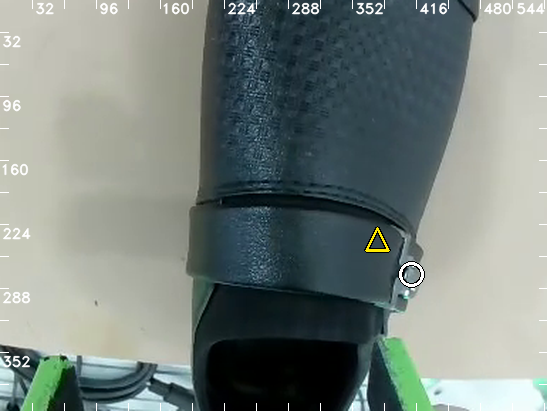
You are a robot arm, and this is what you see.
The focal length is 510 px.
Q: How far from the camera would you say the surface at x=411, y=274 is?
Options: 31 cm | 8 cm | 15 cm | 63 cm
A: 15 cm
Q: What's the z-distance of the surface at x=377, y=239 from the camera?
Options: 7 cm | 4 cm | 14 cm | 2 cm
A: 14 cm
